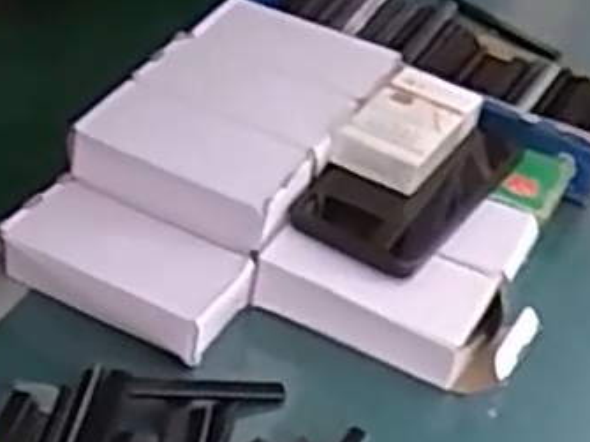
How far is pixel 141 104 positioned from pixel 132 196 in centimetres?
6.5

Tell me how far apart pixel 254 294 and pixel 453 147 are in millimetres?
162

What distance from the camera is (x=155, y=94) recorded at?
70.7 cm

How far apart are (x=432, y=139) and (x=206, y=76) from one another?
0.140 metres

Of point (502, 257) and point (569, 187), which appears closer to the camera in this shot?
point (502, 257)

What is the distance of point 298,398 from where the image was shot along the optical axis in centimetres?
61.2

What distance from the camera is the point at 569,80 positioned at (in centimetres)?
87.8

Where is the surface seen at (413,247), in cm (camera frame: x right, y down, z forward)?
(6.6, 1.5, 66.3)

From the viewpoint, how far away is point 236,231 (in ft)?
2.126

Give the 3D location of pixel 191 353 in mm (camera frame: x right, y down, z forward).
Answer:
(-55, 70, 614)

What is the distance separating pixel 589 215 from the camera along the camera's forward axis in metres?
0.791

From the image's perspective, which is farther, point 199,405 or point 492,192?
point 492,192

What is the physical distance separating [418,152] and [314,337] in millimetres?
128

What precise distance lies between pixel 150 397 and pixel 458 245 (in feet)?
0.660

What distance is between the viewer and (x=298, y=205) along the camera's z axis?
67.7 centimetres

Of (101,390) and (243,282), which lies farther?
(243,282)

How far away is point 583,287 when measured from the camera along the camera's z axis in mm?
756

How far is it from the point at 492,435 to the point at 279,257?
14.9cm

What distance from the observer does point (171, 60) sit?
0.735 m

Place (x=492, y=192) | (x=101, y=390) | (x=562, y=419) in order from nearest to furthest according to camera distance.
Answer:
(x=101, y=390) < (x=562, y=419) < (x=492, y=192)

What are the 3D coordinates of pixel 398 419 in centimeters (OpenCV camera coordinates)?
(5.4, 10.3, 61.0)

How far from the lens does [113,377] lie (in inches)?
23.34

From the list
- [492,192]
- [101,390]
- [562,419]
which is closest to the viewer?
[101,390]
